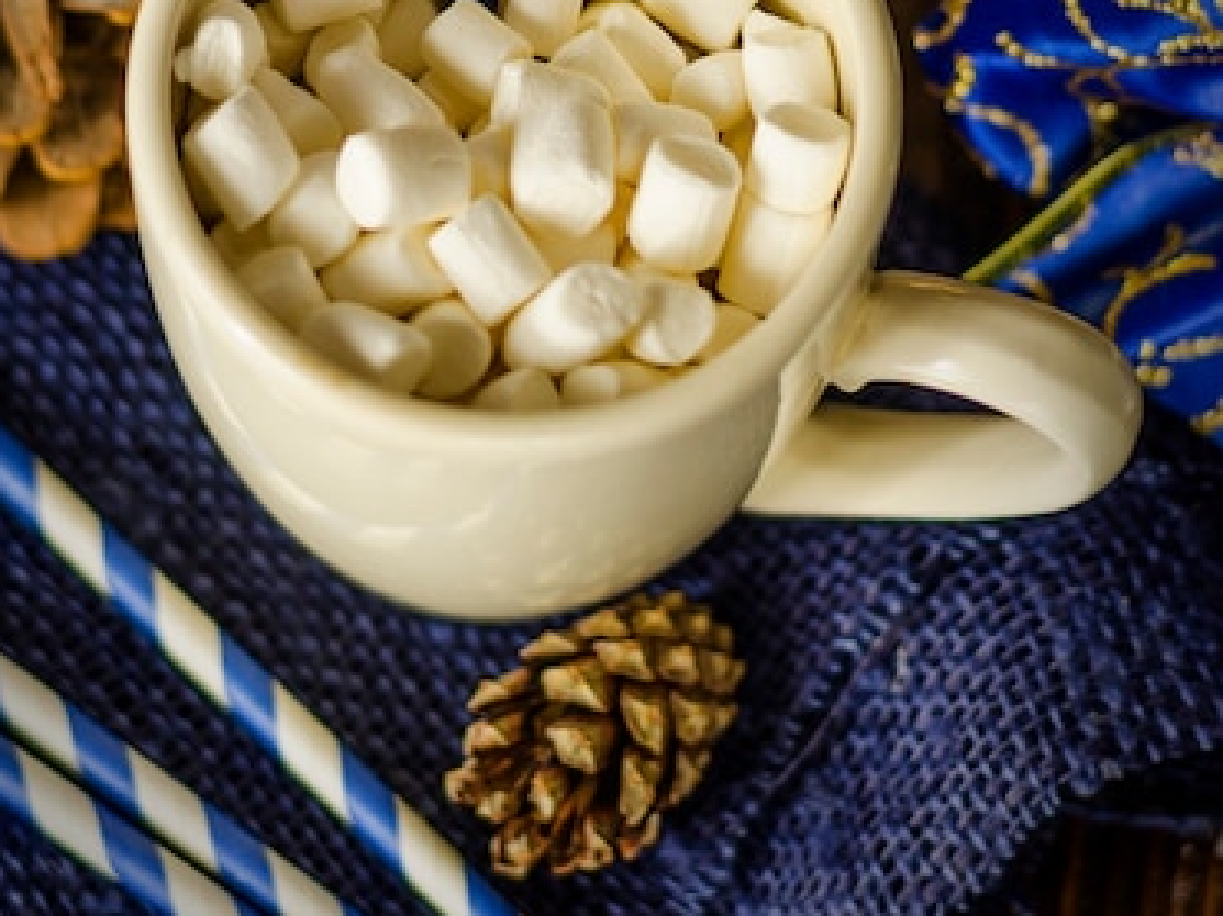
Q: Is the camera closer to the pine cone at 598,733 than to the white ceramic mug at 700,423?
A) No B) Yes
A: A) No
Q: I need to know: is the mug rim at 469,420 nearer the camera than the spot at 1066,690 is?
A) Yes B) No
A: A) Yes
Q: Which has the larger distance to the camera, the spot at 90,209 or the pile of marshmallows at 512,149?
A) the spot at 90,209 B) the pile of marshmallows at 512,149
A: A) the spot at 90,209
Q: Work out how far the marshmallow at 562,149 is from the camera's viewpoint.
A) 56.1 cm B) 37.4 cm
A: B) 37.4 cm
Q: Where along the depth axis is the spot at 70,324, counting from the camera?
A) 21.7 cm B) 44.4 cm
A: B) 44.4 cm
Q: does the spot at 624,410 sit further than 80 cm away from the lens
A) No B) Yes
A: A) No
